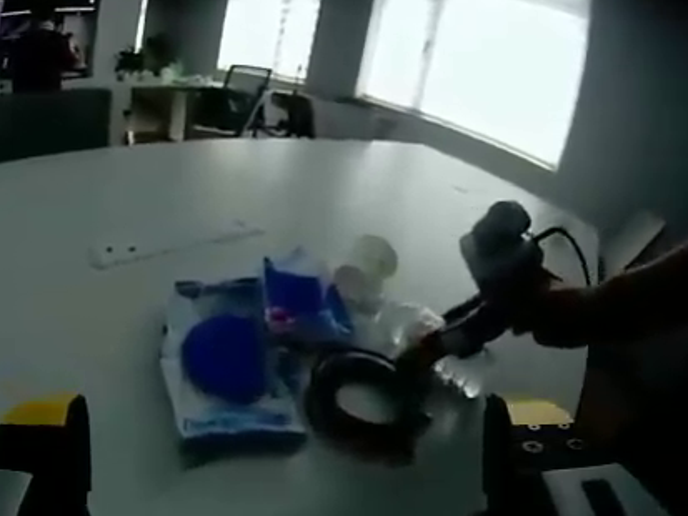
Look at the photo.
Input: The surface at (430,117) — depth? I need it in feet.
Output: 8.2
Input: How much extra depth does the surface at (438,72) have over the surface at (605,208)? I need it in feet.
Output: 1.8
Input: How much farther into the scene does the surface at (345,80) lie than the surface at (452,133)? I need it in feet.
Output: 1.6
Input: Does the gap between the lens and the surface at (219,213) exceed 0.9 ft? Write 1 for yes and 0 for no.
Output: 1
